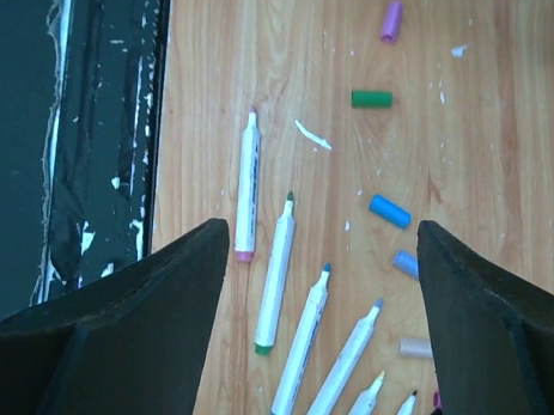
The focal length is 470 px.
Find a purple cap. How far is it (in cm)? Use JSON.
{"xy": [390, 26], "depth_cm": 35.9}
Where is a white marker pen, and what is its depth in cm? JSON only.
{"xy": [303, 342], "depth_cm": 31.6}
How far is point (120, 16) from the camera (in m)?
0.345
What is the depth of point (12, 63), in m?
0.327
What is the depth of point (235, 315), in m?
0.322
